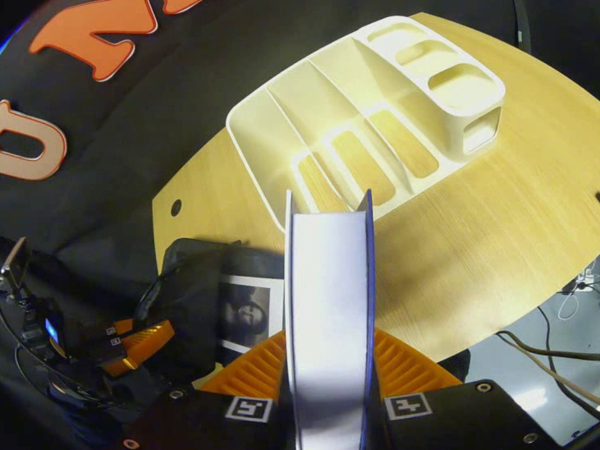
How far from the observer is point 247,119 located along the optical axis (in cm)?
38.3

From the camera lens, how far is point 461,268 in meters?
0.293

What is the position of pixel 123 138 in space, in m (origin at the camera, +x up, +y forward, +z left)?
(0.250, 0.530, 0.464)

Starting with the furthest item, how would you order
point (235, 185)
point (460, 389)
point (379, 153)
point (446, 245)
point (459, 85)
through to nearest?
point (235, 185), point (379, 153), point (446, 245), point (459, 85), point (460, 389)

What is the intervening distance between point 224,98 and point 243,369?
0.668 meters

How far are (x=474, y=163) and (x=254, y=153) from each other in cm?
34.0

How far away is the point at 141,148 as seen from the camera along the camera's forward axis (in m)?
0.597

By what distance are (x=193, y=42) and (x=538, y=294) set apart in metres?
0.763

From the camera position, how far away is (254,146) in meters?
0.404

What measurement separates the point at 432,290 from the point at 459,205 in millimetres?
140

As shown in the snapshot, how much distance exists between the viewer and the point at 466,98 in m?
0.221

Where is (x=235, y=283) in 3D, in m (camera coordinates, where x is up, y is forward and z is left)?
(-0.118, 0.449, 0.117)

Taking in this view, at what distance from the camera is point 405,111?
1.186 ft

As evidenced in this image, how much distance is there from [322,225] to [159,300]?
1.082ft

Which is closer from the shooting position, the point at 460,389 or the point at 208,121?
the point at 460,389

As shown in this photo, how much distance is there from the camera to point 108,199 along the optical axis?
2.324 ft

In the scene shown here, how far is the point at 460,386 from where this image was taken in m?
0.060

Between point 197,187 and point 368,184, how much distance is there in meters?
0.470

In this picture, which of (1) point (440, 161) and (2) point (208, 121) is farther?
(2) point (208, 121)

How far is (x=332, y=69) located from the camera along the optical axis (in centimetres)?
33.6

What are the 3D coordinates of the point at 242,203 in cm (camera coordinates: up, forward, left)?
(5.2, 54.7, 12.3)

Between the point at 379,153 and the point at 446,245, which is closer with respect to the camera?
the point at 446,245

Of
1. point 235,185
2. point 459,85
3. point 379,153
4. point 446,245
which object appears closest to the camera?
point 459,85
